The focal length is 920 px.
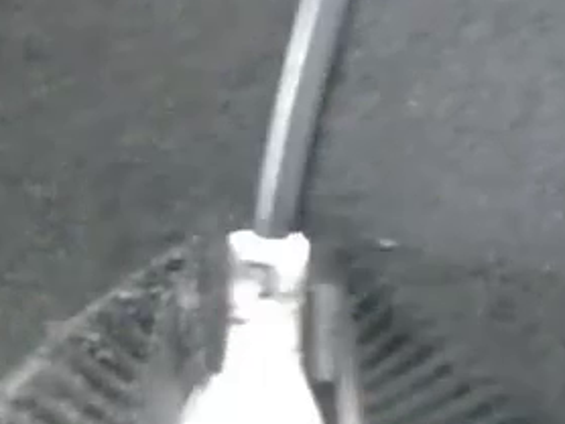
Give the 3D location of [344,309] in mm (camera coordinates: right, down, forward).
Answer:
(8, 12, 115)

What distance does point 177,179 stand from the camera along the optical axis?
11.8cm

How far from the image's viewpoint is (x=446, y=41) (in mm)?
109

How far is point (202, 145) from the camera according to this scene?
11.6cm

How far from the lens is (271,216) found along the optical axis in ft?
0.386

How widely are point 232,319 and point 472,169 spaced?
0.120 feet

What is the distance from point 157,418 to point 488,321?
4.5 centimetres

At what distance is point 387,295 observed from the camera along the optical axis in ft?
0.385

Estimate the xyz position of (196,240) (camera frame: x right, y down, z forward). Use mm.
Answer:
(-11, 4, 119)

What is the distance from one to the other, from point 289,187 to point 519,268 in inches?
1.22

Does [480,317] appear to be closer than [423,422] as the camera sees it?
No

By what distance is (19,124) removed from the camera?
117 millimetres

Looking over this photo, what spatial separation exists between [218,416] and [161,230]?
2.5cm

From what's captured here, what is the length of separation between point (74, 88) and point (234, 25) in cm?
2.2

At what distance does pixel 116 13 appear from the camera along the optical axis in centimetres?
11.1

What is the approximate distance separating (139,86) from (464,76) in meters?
0.040

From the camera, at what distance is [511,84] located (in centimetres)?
11.1

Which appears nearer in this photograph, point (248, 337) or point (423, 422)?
point (423, 422)

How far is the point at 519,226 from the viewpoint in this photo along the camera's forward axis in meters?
0.116

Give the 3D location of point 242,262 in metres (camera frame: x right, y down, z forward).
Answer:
(-0.005, 0.006, 0.119)
